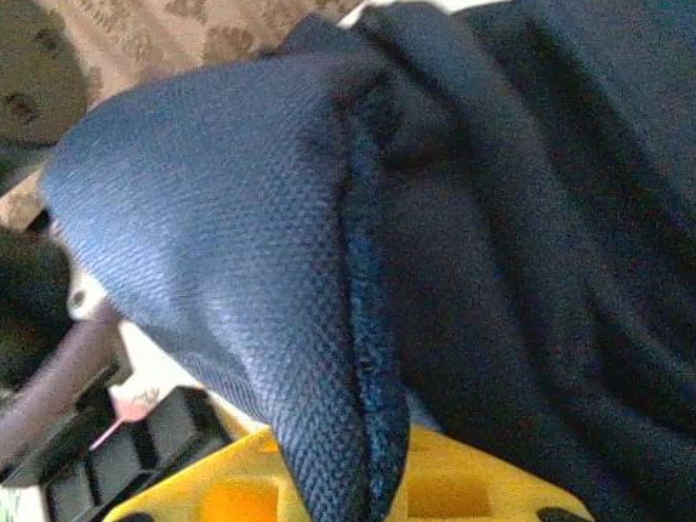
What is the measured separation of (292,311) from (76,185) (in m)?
0.043

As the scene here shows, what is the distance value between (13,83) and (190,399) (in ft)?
0.389

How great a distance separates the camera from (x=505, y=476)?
0.071 metres

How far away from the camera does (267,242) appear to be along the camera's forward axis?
0.066m

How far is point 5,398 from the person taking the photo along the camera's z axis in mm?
195

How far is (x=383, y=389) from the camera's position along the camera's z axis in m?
0.064

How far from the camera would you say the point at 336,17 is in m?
0.657

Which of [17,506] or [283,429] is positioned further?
[17,506]

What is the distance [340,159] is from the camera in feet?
0.235

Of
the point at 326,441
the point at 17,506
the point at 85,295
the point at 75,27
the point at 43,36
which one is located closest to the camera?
the point at 326,441

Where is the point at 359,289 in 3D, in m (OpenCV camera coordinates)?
(0.001, 0.003, 0.067)

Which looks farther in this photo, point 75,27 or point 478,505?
point 75,27

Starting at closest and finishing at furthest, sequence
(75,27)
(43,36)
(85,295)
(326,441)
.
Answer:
(326,441)
(43,36)
(85,295)
(75,27)

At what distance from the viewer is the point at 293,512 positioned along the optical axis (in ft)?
0.213

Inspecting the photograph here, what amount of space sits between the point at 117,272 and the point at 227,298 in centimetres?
2.1

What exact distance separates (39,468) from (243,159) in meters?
0.170

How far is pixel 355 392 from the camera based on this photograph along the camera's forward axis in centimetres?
6.3

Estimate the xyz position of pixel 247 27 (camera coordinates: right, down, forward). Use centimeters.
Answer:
(-11.3, -26.2, 61.2)

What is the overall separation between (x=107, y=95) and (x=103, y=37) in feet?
0.195

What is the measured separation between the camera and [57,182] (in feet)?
0.277

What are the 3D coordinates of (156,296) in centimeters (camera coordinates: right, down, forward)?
(-2.6, 0.5, 7.5)

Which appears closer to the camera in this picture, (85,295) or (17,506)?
(85,295)

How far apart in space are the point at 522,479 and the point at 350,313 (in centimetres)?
3.0
